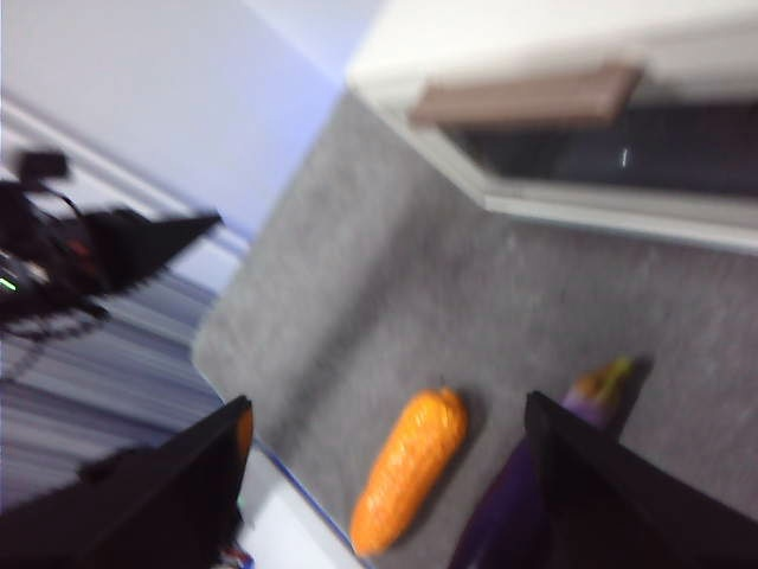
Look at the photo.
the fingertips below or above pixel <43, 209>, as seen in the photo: below
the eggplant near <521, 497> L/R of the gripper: right
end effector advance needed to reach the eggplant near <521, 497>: 0.153 m
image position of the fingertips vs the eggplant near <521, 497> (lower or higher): higher
